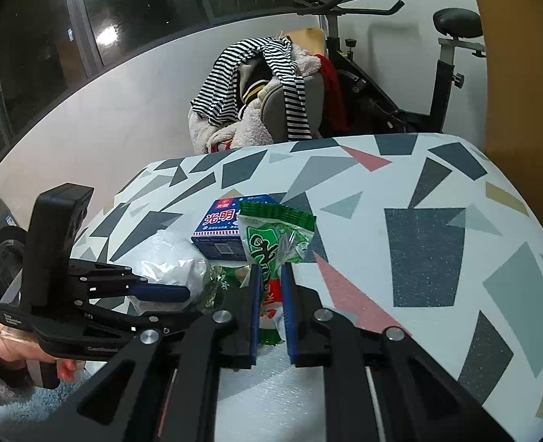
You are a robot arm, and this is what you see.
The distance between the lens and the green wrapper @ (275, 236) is 13.7 cm.
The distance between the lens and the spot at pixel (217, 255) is 28.7 cm.
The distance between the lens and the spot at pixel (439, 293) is 16.7 cm.
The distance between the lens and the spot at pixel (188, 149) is 117.0 cm.
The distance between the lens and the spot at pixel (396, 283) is 19.4 cm.
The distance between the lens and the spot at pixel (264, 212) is 13.8 cm.
